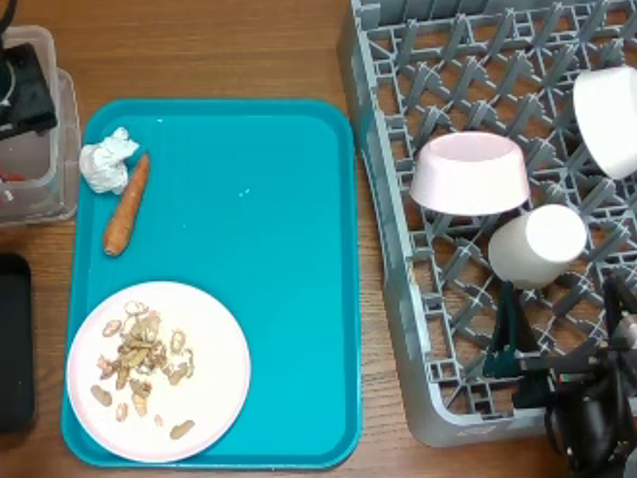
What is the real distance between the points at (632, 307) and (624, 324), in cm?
3.1
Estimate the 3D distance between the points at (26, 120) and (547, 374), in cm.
46.9
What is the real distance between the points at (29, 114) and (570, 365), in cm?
48.0
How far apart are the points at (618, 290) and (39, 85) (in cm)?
52.0
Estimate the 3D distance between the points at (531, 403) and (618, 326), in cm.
10.9
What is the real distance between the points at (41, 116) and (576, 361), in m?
0.48
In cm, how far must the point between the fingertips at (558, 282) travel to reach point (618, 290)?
4.9
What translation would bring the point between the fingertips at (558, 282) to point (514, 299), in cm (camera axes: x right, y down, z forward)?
-4.7, 1.3, -2.8
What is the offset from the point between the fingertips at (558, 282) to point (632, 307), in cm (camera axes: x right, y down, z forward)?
5.3, 2.0, -2.2
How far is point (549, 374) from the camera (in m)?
0.68
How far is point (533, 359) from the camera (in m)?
0.68
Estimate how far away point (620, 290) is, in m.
0.74
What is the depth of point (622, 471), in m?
0.60
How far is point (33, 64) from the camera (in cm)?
75.1
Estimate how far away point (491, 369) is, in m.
0.73
